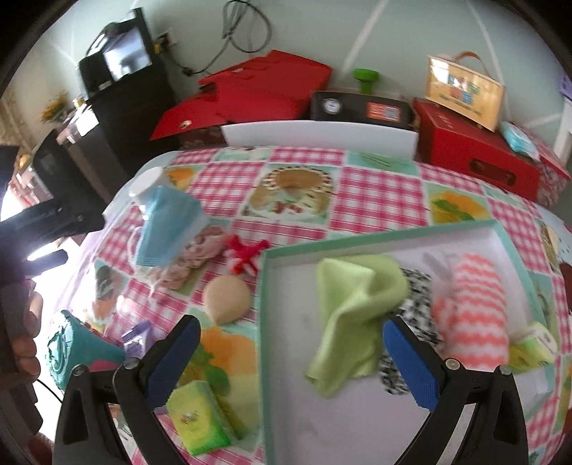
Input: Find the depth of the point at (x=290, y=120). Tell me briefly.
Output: About 15 inches from the camera.
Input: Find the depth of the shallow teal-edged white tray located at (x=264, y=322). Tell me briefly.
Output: About 7 inches from the camera.
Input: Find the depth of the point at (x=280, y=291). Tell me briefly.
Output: About 8 inches from the camera.
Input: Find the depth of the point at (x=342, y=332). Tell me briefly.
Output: About 6 inches from the camera.
